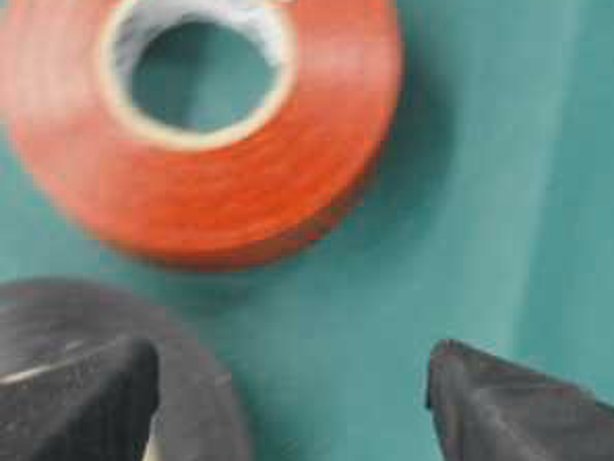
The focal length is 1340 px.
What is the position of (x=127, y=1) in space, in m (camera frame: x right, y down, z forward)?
(-0.033, -0.042, 0.254)

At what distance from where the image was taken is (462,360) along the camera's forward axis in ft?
0.456

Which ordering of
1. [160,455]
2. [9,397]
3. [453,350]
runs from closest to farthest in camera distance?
[9,397] → [453,350] → [160,455]

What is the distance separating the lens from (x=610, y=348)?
0.252 meters

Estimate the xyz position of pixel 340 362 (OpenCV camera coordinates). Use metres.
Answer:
(0.006, 0.025, 0.252)

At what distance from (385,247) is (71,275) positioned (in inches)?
2.38

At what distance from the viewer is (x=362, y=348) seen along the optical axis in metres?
0.253

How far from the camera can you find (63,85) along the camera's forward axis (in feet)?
0.814

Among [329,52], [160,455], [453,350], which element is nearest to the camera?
[453,350]

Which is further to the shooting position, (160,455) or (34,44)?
(34,44)

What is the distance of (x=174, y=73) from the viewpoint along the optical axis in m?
0.269

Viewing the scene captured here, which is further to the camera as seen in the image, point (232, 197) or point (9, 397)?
point (232, 197)

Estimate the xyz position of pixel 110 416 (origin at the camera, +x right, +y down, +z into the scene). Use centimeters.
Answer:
(-1.9, 1.8, 12.9)

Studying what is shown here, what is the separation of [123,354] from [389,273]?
0.400 feet

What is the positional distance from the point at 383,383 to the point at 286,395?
0.018 meters

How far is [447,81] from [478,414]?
0.484 ft

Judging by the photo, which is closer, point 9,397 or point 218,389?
point 9,397

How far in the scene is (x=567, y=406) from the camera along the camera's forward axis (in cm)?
12.1

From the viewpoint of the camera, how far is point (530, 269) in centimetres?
25.6

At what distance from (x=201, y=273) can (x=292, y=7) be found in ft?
0.173

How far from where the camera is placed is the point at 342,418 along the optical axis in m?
0.249

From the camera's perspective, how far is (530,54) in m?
0.269

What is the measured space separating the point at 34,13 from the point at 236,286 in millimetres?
63
